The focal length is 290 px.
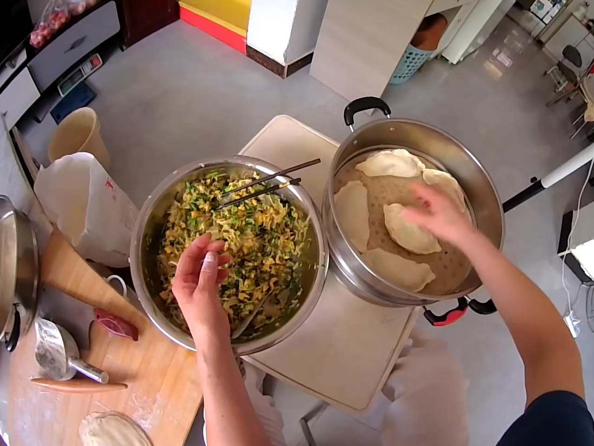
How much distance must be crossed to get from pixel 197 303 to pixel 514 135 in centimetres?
204.8

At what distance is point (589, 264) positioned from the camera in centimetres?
97.0

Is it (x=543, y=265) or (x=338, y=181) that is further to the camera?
(x=543, y=265)

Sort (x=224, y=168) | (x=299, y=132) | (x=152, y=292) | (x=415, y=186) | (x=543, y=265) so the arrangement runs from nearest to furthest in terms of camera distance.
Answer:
(x=152, y=292) → (x=415, y=186) → (x=224, y=168) → (x=299, y=132) → (x=543, y=265)

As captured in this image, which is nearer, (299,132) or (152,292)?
(152,292)

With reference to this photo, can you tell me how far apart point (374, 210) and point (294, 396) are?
2.172ft

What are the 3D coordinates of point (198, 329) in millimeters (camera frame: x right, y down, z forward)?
(-125, 126, 318)

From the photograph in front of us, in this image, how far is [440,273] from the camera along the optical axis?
475 millimetres

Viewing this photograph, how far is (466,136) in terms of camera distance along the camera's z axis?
1395 mm

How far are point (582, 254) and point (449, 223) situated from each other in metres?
1.513

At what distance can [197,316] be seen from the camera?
320 millimetres

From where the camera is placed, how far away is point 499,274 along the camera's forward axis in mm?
317

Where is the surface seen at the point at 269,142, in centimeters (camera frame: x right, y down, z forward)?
(-6.7, -18.2, 64.1)

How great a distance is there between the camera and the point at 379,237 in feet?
1.611

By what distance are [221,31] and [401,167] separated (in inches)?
56.26

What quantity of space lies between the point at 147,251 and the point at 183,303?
171 mm

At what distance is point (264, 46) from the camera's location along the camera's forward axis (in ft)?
3.952

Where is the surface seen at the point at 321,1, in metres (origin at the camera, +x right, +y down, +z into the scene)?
(0.041, -0.929, 0.936)

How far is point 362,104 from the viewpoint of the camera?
46.8 centimetres

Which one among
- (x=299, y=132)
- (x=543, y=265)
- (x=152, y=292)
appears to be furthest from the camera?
(x=543, y=265)

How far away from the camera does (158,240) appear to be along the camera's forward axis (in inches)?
18.91

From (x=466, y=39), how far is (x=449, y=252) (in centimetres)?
175.1
